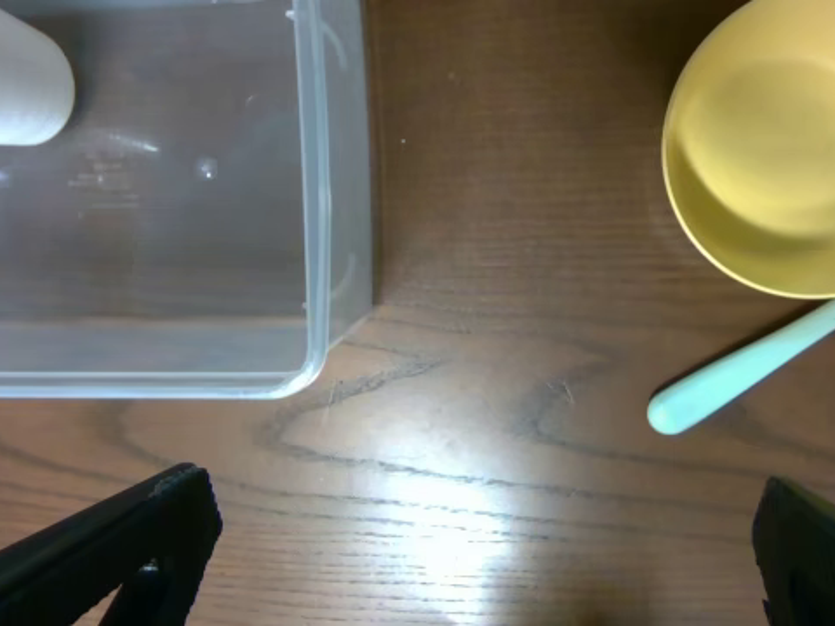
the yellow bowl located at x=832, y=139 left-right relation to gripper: right
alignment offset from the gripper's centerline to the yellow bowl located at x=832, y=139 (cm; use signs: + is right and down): (16, -4)
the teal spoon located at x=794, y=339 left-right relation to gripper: right
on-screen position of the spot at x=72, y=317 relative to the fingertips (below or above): above
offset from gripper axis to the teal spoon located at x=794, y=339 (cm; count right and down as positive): (15, 5)
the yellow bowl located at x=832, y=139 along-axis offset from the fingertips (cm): 19
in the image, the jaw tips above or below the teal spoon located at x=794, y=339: below
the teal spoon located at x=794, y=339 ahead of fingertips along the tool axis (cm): 16
